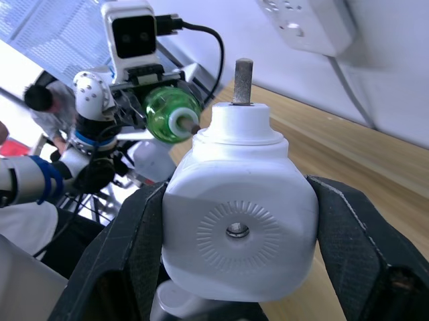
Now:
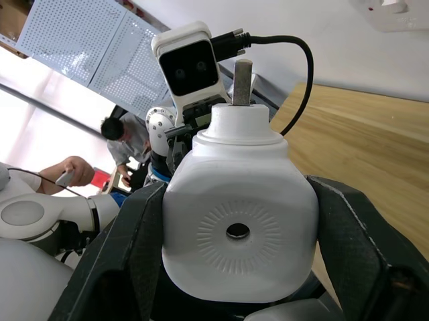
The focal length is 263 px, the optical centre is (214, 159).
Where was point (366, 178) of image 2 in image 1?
hidden
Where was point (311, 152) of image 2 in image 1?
hidden
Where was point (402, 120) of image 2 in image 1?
[306, 123]
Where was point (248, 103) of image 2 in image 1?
on the gripper
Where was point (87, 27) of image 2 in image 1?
out of view
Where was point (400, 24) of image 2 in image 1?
[300, 44]
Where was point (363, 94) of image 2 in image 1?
[282, 97]
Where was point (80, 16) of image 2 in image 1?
out of view
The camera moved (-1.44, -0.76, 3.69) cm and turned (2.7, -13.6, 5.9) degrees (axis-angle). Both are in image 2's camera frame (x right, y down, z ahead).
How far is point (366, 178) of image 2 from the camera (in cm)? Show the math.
Same point in image 1: hidden, so can't triangulate
Estimated depth: about 38.1 cm
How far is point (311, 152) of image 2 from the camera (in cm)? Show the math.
Same point in image 1: hidden, so can't triangulate
Estimated depth: about 50.6 cm
